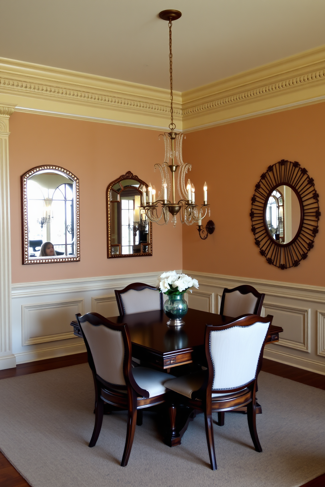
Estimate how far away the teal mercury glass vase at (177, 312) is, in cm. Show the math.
Edges: (175, 294), (175, 326)
True size ~ 24.3 cm
Size in the image = 326 - 294 = 32 px
Focal length ~ 430 px
Distance = focal length * true size / size in the image = 430 * 24.3 / 32 = 326.5 cm
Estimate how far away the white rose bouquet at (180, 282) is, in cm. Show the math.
Edges: (156, 286), (198, 284)
True size ~ 31.2 cm
Size in the image = sqrt((198 - 156)**2 + (286 - 284)**2) = 42 px
Distance = focal length * true size / size in the image = 430 * 31.2 / 42 = 319.4 cm
